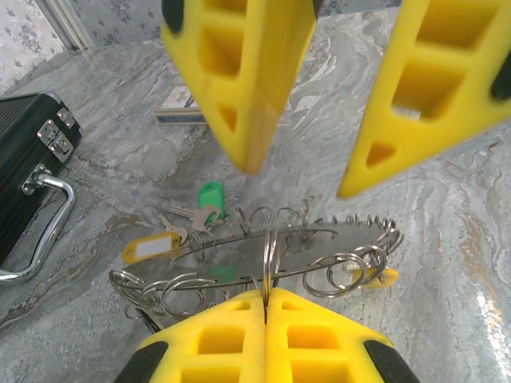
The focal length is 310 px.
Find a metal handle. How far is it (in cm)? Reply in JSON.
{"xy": [41, 179], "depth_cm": 29.2}
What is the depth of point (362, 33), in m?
0.422
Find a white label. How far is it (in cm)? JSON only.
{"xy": [162, 245], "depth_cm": 24.3}
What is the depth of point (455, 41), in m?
0.060
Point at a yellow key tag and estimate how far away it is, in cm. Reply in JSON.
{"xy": [140, 249], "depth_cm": 24.5}
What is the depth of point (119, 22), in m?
0.639
